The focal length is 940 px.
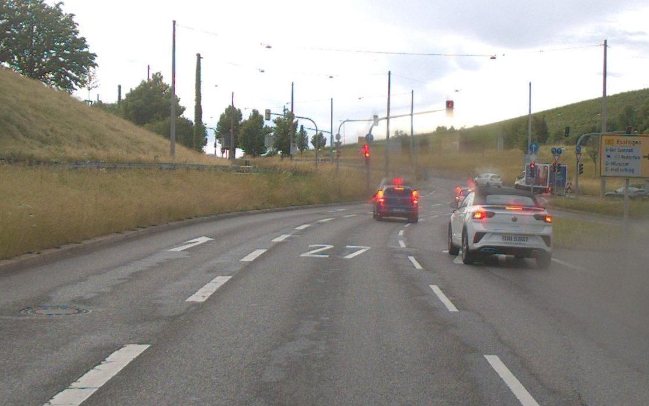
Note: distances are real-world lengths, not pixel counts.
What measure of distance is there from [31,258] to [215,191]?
21267 millimetres

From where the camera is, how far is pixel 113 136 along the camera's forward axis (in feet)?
233

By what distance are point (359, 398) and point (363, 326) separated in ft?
11.0

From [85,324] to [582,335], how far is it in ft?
17.4

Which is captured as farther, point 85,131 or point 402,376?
point 85,131

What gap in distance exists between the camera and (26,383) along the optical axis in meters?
7.11

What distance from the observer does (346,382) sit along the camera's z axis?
24.3 feet

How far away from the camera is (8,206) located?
55.7ft

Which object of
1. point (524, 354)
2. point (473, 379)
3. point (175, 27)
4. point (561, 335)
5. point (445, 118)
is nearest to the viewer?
point (473, 379)

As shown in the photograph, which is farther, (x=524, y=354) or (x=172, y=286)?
(x=172, y=286)

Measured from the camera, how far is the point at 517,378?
7571 millimetres

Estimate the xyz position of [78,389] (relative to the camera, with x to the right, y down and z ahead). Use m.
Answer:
(-1.78, 1.29, 6.90)

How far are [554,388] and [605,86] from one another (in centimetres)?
6726

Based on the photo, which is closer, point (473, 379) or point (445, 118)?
point (473, 379)

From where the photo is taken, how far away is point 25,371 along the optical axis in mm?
7554

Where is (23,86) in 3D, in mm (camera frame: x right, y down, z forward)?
(-23916, -8841, 75236)

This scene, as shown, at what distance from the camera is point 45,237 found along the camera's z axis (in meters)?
17.1

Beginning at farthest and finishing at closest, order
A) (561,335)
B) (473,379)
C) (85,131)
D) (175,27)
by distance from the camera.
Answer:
(175,27), (85,131), (561,335), (473,379)

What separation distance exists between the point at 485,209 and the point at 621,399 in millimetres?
11481

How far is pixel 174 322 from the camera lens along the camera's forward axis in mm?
10298

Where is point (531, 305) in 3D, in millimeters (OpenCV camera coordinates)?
(2753, 1300, 12450)

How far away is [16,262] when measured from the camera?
15.0 metres

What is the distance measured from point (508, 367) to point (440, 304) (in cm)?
425
